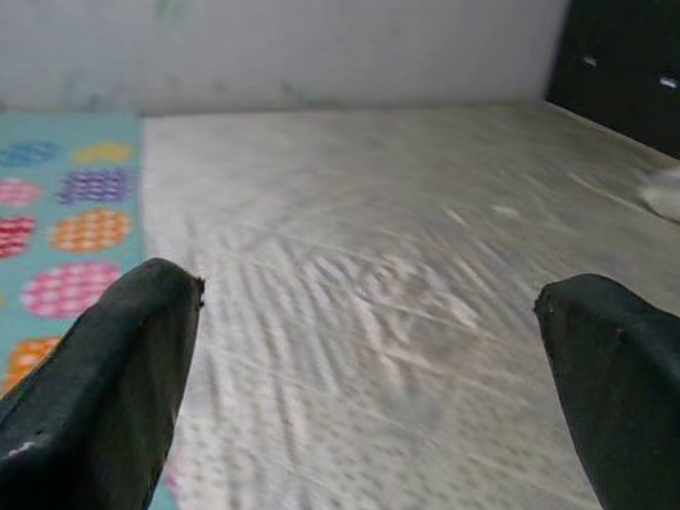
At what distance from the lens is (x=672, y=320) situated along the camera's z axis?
0.077 metres

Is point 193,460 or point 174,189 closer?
point 193,460

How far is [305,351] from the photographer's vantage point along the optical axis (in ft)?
2.141

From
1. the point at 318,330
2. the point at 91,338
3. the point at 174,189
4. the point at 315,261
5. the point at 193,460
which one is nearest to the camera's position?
the point at 91,338

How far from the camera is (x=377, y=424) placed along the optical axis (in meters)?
0.563

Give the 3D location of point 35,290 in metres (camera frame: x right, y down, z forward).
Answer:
(-0.421, 0.050, 0.715)

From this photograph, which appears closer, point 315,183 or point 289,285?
point 289,285

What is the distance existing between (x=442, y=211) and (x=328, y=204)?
0.217m

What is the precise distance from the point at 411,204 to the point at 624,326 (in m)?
0.951

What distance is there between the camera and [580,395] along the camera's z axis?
0.293ft

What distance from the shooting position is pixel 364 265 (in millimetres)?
825

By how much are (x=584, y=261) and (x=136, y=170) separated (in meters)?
0.855

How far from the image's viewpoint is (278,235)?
88.7 cm

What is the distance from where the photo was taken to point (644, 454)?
0.235 ft

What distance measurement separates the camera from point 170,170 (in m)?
1.083

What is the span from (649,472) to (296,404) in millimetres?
537

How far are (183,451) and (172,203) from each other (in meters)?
0.551

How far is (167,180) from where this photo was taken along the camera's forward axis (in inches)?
40.97

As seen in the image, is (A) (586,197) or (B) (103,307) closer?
(B) (103,307)

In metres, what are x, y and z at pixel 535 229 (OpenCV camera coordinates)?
(0.356, -0.046, 0.968)

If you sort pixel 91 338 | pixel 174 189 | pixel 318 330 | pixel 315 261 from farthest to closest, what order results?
pixel 174 189 > pixel 315 261 > pixel 318 330 > pixel 91 338

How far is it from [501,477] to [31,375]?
0.535 metres

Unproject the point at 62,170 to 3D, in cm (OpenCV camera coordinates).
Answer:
(-55.1, -16.8, 103.4)
